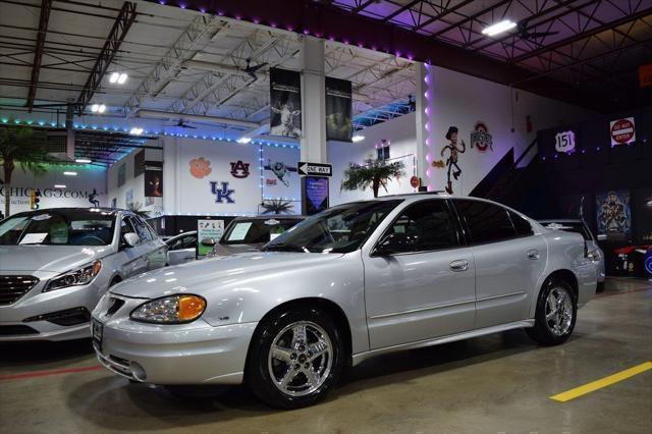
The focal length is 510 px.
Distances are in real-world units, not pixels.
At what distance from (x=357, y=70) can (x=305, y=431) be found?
716 inches

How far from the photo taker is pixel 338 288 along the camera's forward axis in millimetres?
3496

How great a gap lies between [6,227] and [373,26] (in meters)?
10.9

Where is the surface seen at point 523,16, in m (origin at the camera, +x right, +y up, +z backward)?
(5.77, 5.86, -14.86)

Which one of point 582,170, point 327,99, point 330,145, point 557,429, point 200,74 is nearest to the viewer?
point 557,429

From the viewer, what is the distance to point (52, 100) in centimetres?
2236

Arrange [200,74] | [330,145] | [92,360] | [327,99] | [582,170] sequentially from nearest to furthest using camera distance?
[92,360]
[327,99]
[582,170]
[200,74]
[330,145]

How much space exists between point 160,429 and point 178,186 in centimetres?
2187

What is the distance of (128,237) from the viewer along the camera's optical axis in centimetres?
575

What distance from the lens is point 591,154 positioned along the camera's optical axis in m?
15.8

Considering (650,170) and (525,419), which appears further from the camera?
(650,170)

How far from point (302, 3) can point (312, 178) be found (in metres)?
4.31

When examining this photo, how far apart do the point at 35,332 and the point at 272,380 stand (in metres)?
2.70

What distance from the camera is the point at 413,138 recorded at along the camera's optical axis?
2031 centimetres

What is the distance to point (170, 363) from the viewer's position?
304 cm

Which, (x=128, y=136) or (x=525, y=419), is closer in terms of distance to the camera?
(x=525, y=419)

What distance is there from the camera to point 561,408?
3.30 m

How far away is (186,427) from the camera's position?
308cm

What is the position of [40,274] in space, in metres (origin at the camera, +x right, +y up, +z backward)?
(-2.67, -0.54, -4.75)

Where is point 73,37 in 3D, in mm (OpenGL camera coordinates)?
(-7937, 5660, -15992)

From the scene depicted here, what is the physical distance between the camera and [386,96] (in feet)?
76.2

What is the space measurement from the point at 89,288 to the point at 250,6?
8580 millimetres

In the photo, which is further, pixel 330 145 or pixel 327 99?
pixel 330 145
